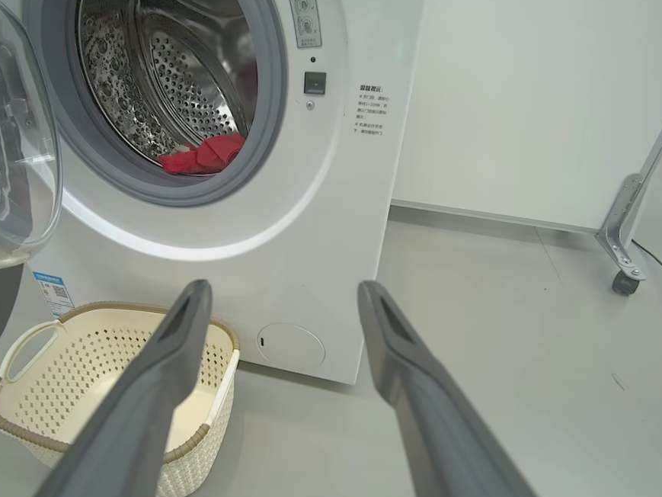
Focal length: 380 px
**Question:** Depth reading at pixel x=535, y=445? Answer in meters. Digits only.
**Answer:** 0.548

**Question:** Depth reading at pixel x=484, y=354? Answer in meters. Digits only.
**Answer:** 0.703

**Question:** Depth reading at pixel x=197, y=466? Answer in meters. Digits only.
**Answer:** 0.388

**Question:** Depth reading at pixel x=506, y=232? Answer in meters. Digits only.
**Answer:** 1.116

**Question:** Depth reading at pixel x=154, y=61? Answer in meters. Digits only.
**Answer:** 0.729

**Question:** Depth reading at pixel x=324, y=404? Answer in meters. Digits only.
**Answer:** 0.565

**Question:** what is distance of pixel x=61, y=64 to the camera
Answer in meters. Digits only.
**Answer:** 0.431

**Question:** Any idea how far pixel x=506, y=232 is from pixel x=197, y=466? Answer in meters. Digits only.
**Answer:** 1.006

